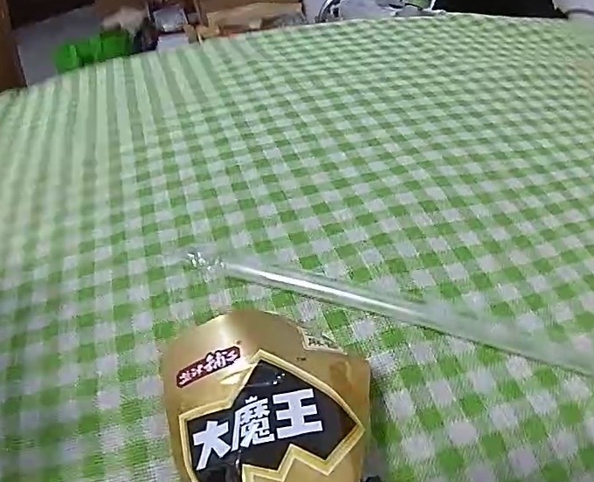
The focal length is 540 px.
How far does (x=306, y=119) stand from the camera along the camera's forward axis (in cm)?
27.1

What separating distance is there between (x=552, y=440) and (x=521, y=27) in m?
0.390

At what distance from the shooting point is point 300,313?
165mm

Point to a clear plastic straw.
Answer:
(422,317)

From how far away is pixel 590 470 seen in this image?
11.7cm

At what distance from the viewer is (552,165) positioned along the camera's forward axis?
0.759 ft

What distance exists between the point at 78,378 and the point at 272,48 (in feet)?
0.927

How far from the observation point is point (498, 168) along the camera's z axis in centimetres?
22.7

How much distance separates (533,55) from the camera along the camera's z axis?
0.354 m

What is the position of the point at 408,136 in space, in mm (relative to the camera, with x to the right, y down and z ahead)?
(53, -51, 253)

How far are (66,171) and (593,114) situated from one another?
0.289 m

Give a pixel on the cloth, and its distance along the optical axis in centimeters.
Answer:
[550, 217], 20.0 centimeters

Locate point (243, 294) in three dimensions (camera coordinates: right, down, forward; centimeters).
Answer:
(-1.7, 1.7, 17.4)

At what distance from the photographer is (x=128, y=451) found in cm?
13.1

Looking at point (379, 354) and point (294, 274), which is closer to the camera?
point (379, 354)

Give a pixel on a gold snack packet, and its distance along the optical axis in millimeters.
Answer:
(279, 471), 106 millimeters

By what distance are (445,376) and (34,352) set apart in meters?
0.130

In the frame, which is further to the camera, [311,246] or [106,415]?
[311,246]

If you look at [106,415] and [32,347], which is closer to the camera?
[106,415]

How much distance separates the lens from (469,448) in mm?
126
